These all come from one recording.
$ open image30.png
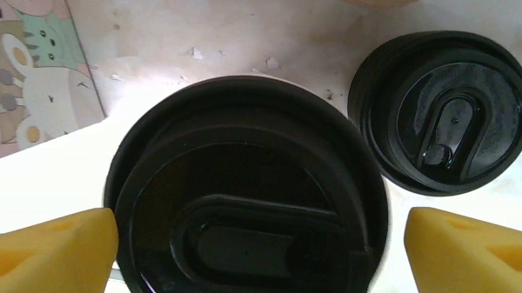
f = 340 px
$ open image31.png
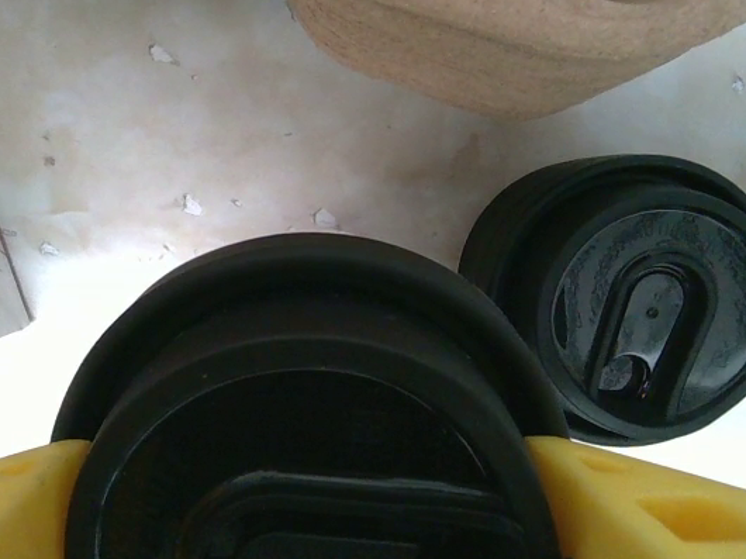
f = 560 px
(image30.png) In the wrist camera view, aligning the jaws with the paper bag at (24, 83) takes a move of 11.2 cm to the left and 0.7 cm up.
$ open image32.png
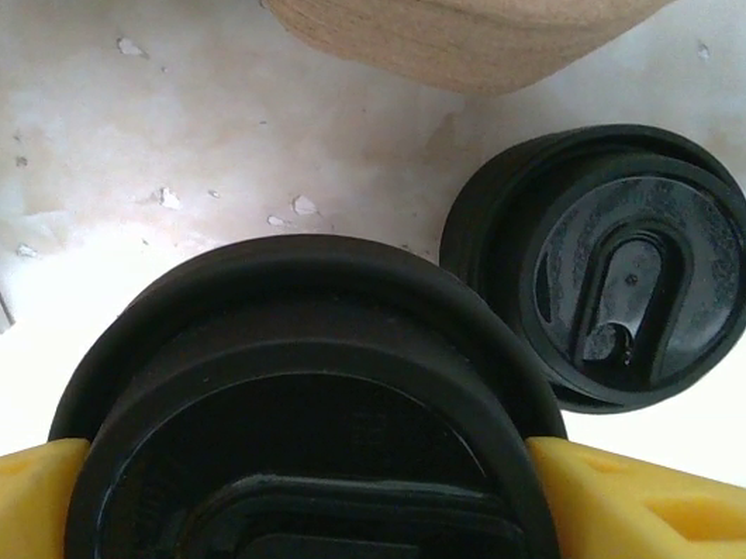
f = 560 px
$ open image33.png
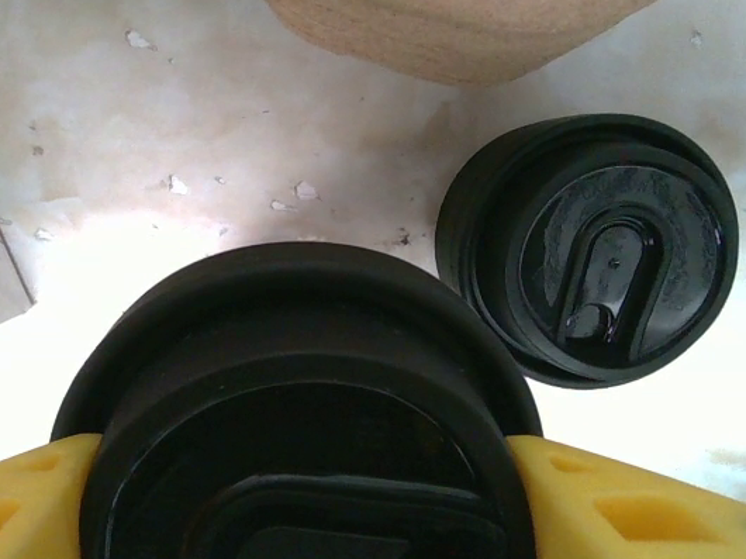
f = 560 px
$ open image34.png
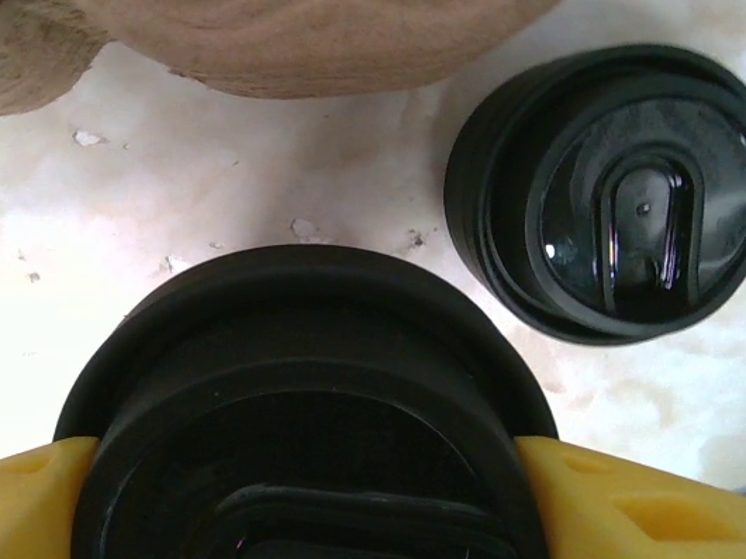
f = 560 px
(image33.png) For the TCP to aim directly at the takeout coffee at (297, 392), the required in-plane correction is 0.2 cm to the left and 2.1 cm up.
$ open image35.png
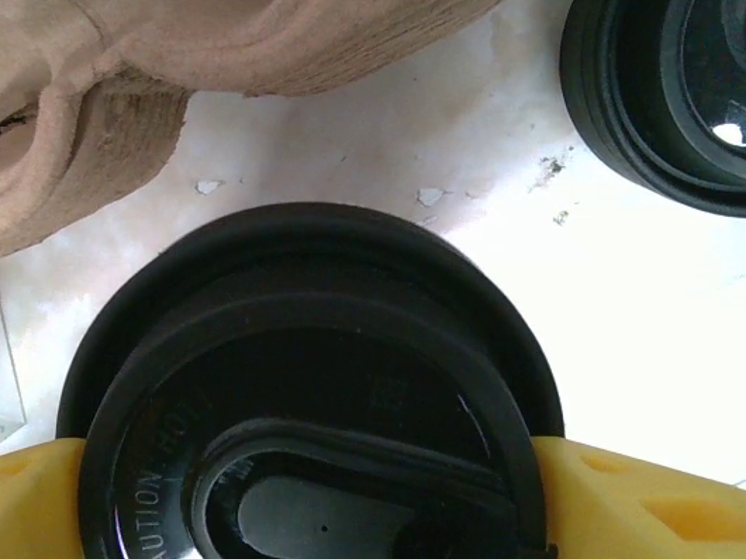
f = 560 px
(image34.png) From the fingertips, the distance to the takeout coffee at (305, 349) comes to 2.9 cm.
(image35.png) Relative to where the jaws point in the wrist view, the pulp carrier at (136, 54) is 6.2 cm up.
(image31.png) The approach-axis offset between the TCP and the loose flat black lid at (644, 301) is 6.4 cm.
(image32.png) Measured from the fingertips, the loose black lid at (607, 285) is 11.0 cm away.
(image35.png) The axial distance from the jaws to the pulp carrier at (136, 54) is 4.2 cm.
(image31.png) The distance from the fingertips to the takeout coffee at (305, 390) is 2.6 cm.
